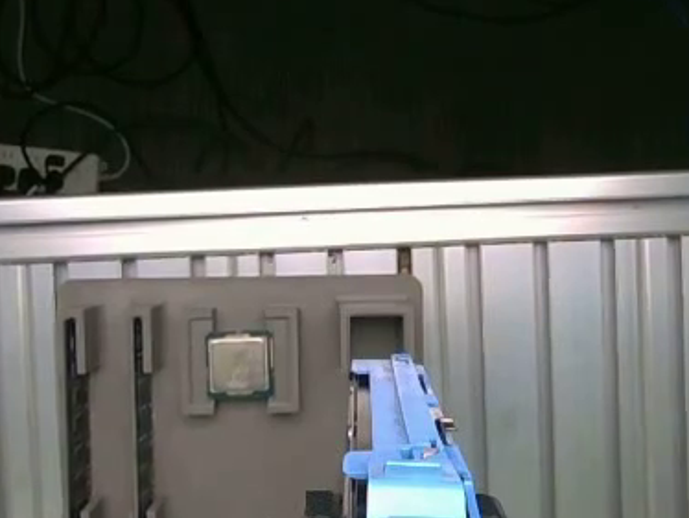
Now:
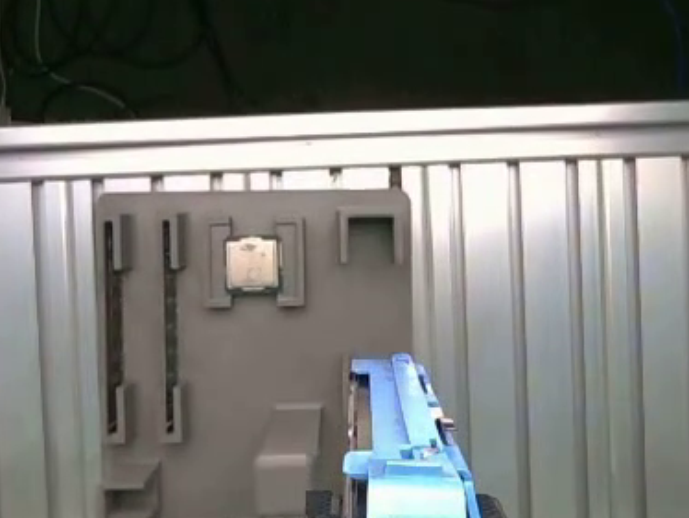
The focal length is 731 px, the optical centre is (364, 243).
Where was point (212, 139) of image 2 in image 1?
[193, 215]
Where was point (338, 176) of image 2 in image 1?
[338, 258]
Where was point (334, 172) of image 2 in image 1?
[333, 254]
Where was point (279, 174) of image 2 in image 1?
[270, 256]
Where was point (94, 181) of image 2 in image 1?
[57, 265]
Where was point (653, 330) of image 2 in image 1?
out of view
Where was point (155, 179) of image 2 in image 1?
[127, 263]
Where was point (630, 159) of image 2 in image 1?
[675, 237]
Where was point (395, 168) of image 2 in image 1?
[404, 249]
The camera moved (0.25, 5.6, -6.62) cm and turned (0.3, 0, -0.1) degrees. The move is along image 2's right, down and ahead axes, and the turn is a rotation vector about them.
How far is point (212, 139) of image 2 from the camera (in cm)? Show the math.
Match in image 1: (193, 215)
Lens distortion: small
With the camera's turn undone = (193, 215) rotated by (-0.3, 0, 0.1) degrees = (193, 219)
Disparity in y = 219 - 139 = 80 px
Pixels from centre = 219 - 243 = -24 px
Depth = (focal length * move down - pixels from centre * move ahead) / disparity = (731 * 5.6 - (-24) * (-6.62)) / 80 = (4093.6 - 158.88) / 80 = 3934.72 / 80 = 49.2 cm
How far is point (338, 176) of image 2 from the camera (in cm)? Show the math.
Match in image 1: (338, 258)
Lens distortion: small
With the camera's turn undone = (338, 258) rotated by (-0.3, 0, 0.1) degrees = (338, 262)
Disparity in y = 262 - 176 = 86 px
Pixels from centre = 262 - 243 = 19 px
Depth = (focal length * move down - pixels from centre * move ahead) / disparity = (731 * 5.6 - 19 * (-6.62)) / 86 = (4093.6 - (-125.78)) / 86 = 4219.38 / 86 = 49.1 cm
